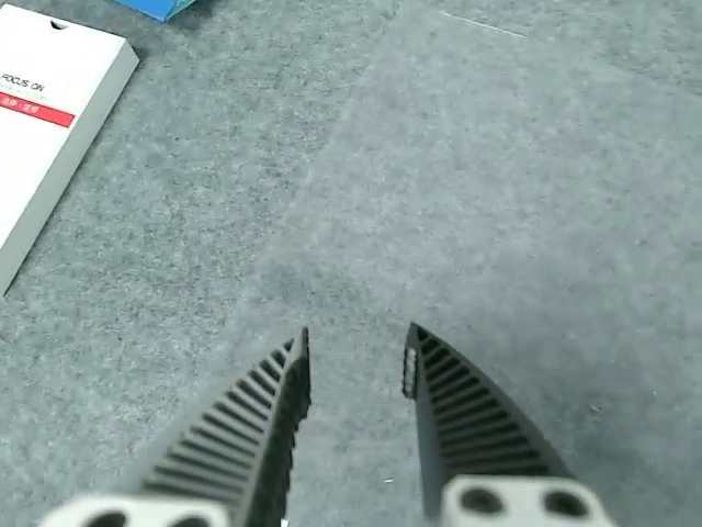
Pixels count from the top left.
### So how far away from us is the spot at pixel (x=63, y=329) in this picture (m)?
Around 0.289 m.

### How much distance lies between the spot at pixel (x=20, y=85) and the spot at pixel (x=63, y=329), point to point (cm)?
Close to 16.1 cm.

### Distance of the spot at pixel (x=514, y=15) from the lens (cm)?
The depth is 34.2 cm.

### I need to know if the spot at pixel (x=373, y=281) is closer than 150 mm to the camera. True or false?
False

